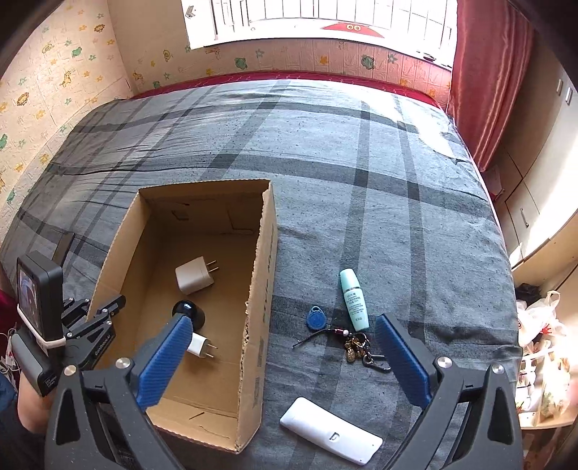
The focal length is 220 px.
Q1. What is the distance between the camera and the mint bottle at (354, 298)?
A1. About 27.6 centimetres

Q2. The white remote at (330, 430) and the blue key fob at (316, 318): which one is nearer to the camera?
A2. The white remote

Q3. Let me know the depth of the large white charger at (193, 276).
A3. About 29.8 centimetres

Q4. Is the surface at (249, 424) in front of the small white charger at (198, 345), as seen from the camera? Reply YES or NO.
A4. YES

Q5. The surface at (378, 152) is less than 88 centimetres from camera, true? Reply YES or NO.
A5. YES

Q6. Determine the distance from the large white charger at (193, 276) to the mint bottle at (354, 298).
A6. About 22.4 centimetres

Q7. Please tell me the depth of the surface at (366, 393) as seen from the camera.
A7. About 22.6 centimetres

